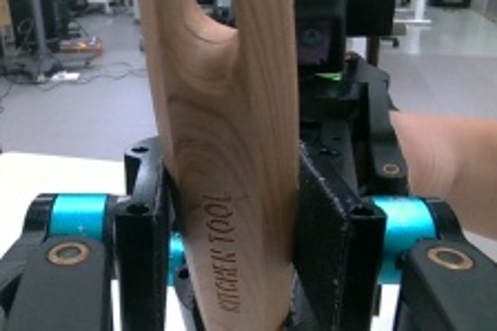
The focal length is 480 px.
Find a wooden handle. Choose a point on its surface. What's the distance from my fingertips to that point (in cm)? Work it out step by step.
Where the fingertips would meet: pixel (223, 186), depth ≈ 11.4 cm
Wooden handle: pixel (222, 72), depth ≈ 7.9 cm
Forward = object depth - fingertip depth = 7.9 - 11.4 = -3.5 cm
Right of the fingertips ≈ -0.3 cm
Down from the fingertips ≈ -2.1 cm
Straight-line distance = sqrt(forward^2 + right^2 + down^2) = sqrt((-3.5)^2 + (-0.3)^2 + (-2.1)^2) = 4.1 cm
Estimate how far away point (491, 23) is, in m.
4.388
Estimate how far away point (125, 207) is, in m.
0.079
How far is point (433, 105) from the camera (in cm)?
259.3
